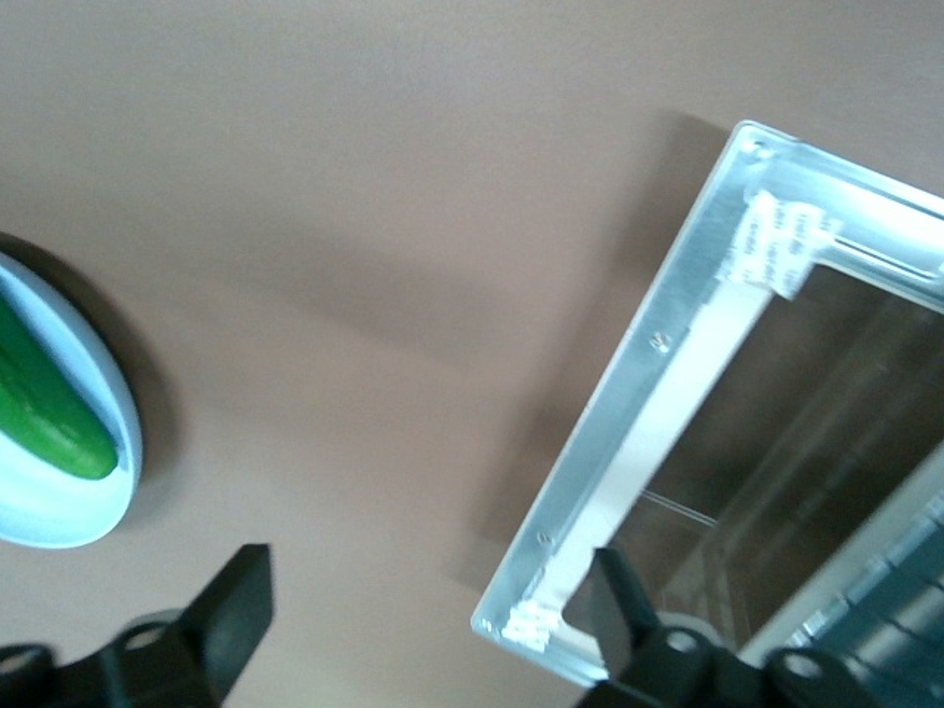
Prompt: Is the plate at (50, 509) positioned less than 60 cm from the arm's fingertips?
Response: yes

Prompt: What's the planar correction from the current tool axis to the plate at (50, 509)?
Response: 29.1 cm left, then 8.5 cm down

